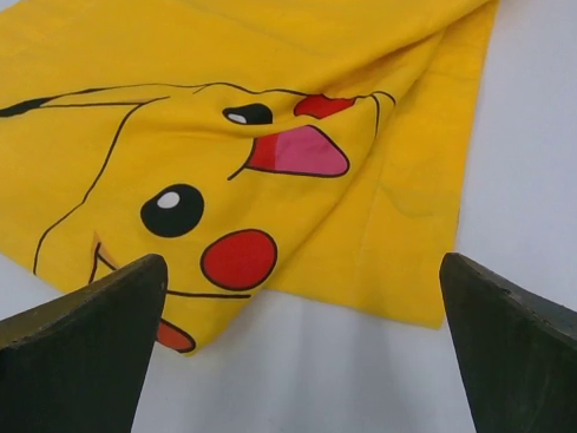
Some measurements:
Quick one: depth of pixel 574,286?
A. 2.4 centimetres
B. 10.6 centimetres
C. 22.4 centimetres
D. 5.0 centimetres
C.
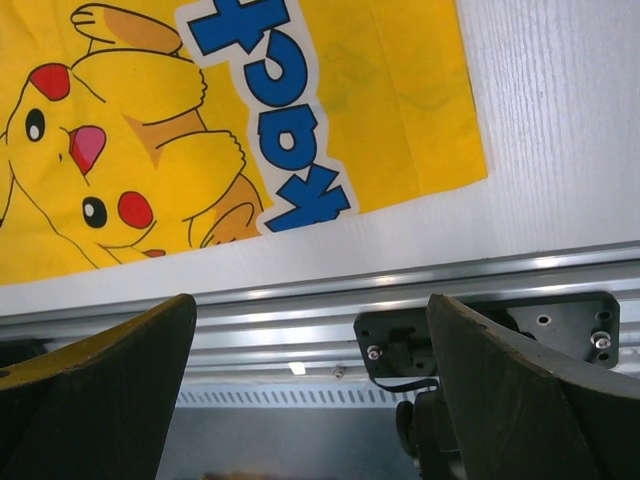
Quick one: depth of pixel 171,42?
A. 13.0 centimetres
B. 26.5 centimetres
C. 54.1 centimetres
B.
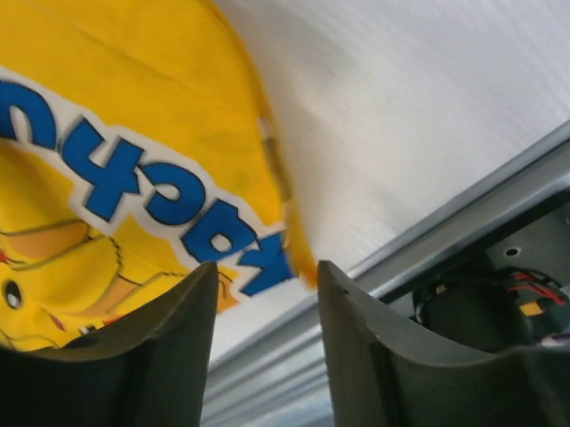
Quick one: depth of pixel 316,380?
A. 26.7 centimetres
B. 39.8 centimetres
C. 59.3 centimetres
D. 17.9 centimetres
B.
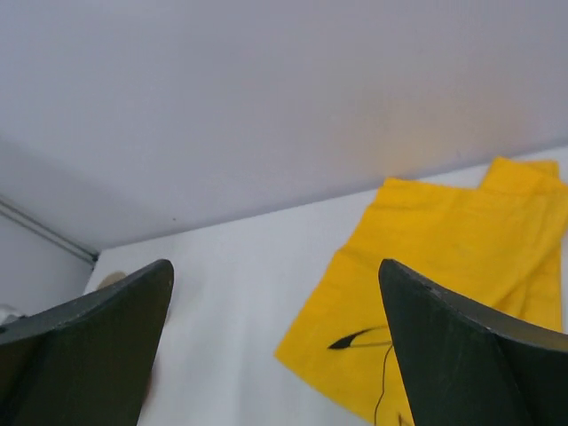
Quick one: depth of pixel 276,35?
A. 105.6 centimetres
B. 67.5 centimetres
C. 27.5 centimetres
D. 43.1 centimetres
D.
